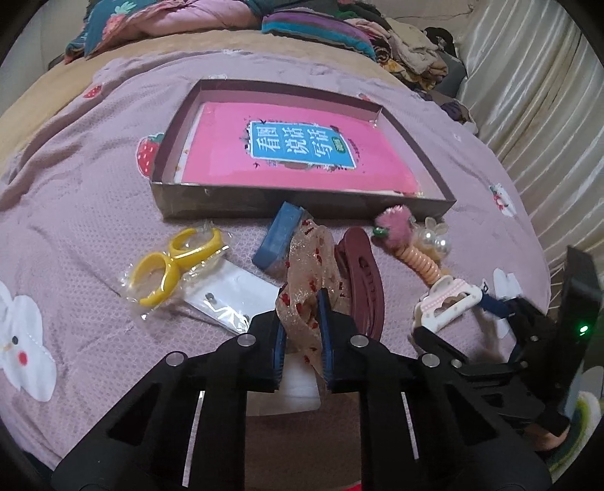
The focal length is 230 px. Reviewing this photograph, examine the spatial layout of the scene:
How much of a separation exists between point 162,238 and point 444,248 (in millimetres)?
249

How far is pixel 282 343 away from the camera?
8.3cm

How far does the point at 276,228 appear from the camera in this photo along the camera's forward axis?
0.498 feet

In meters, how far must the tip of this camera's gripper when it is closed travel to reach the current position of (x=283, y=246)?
0.04

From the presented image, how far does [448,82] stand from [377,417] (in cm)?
213.5

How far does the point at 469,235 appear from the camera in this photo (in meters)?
0.26

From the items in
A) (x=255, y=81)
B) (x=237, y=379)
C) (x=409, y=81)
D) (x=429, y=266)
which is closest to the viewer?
(x=237, y=379)

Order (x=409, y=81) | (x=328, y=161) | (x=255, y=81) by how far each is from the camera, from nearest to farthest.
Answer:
(x=328, y=161)
(x=255, y=81)
(x=409, y=81)

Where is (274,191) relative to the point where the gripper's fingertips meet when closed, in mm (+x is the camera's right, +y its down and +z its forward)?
(-19, -70, 30)

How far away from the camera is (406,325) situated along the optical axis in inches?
6.72

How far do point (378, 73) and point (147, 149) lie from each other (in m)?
0.86

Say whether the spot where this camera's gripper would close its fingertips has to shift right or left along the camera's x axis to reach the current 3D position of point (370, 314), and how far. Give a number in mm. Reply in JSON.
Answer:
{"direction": "right", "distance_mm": 48}

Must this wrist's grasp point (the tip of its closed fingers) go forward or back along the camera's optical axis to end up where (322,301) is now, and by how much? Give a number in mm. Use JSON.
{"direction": "back", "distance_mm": 24}

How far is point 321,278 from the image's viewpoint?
123 millimetres

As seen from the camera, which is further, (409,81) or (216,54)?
(409,81)

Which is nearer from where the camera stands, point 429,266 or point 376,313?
point 376,313

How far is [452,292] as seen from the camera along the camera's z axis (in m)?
0.17

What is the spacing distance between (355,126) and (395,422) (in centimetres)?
36.9

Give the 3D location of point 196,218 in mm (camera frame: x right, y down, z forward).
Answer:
(-83, -17, 172)

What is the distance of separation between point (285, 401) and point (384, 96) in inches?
23.80

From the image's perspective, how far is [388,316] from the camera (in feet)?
0.56

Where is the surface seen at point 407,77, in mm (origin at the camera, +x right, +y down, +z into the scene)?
(792, -1220, 1291)

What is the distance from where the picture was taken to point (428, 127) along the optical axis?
0.43 meters

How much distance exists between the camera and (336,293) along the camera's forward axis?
0.13 m

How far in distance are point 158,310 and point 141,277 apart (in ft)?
0.08

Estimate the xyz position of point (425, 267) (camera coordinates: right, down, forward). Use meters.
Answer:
(0.117, 0.025, 0.197)

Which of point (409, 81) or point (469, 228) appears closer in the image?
point (469, 228)
